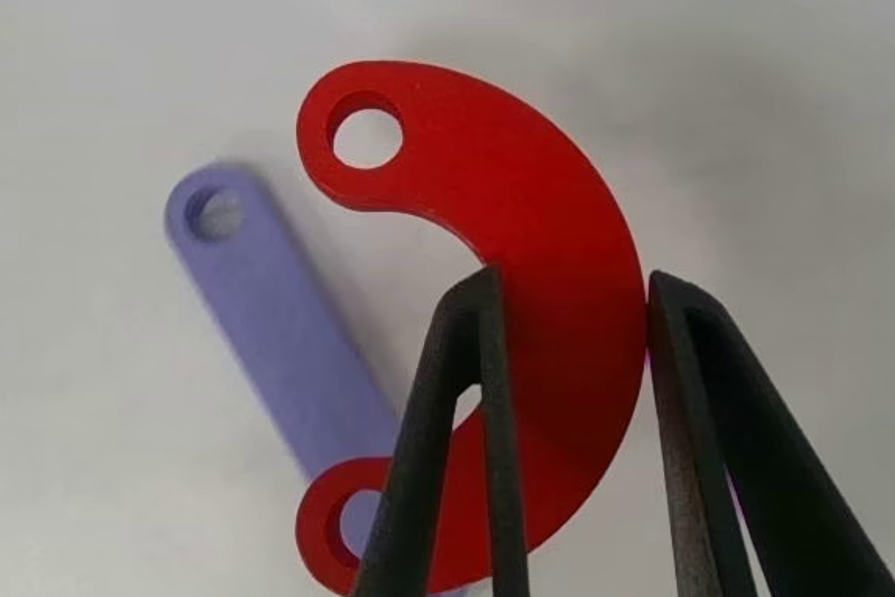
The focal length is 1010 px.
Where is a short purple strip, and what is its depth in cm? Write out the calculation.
Location: (284, 324)
Endpoints: (230, 348), (325, 294)
Size in the image = sqrt((325 - 230)**2 + (348 - 294)**2) = 109 px
Real size ~ 2.0 cm
Depth = focal length * real size / size in the image = 1010 * 2.0 / 109 = 18.5 cm
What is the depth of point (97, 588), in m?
0.187
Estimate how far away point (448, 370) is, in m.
0.113
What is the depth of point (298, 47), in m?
0.187
